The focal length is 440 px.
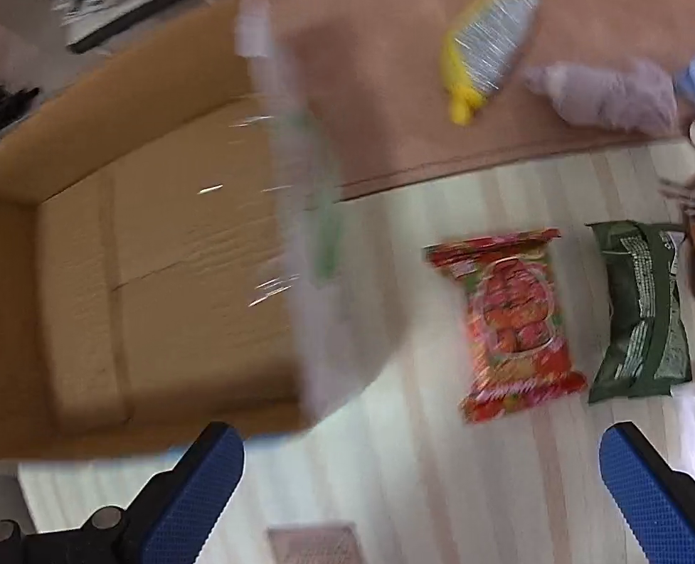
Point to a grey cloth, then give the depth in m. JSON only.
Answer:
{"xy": [605, 95], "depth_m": 0.222}

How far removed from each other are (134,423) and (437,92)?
348 millimetres

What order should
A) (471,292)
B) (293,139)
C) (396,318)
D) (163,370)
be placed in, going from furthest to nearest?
1. (163,370)
2. (396,318)
3. (471,292)
4. (293,139)

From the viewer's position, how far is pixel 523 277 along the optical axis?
0.800 ft

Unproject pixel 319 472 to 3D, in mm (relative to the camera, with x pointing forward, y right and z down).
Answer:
(289, -23, 133)

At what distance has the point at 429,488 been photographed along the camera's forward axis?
0.27m

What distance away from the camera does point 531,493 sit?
0.827 feet

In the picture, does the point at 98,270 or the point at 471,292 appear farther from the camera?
the point at 98,270

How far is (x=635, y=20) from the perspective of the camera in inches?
10.19

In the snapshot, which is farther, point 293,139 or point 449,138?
point 449,138

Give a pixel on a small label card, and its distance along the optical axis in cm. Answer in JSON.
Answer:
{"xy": [321, 550], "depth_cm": 28.4}

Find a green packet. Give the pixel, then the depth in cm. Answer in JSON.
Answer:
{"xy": [641, 312], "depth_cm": 21.2}

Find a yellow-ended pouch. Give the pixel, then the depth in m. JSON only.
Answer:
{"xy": [488, 52], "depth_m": 0.252}

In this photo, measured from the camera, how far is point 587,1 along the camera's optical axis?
0.886 feet

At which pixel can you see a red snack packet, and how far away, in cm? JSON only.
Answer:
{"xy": [509, 323], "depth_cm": 24.1}

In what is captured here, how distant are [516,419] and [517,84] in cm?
23.7

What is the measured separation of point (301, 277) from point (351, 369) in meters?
0.12

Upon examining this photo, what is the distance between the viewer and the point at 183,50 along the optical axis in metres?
0.25

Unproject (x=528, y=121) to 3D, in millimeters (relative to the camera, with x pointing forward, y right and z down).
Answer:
(274, 123, -115)

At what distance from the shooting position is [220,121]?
12.68 inches

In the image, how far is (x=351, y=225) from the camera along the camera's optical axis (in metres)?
0.30
